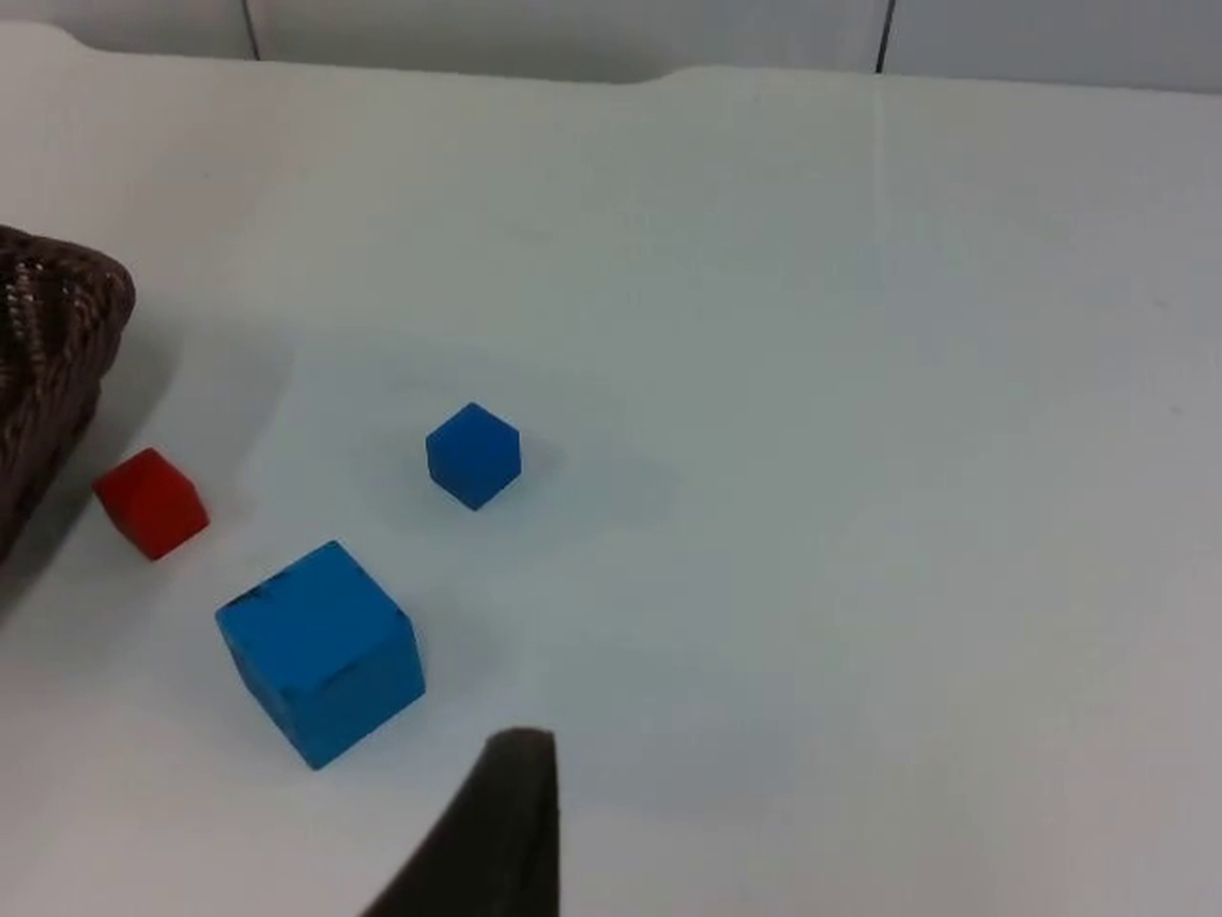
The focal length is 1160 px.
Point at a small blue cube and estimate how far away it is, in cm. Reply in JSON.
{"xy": [472, 449], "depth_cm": 48.3}
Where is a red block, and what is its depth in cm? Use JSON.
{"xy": [149, 501], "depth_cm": 46.4}
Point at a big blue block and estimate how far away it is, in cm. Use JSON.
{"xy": [319, 640], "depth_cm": 39.6}
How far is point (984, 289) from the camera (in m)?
0.594
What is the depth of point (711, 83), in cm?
72.0
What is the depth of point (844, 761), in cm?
42.2
